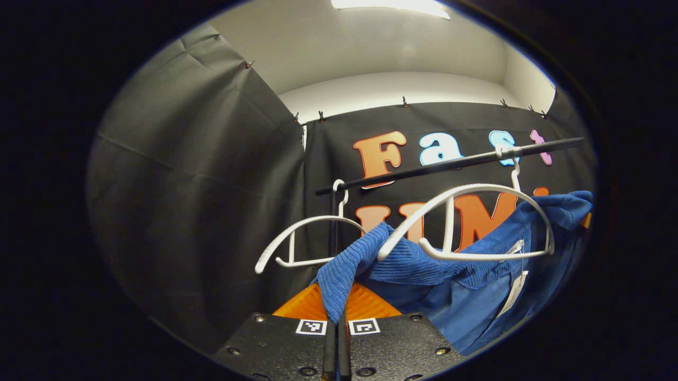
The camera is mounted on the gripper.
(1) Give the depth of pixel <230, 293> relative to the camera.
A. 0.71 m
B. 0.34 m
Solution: B
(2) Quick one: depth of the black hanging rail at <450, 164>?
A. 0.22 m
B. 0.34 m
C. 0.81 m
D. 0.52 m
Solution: A
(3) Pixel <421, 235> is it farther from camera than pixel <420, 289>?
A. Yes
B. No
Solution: A
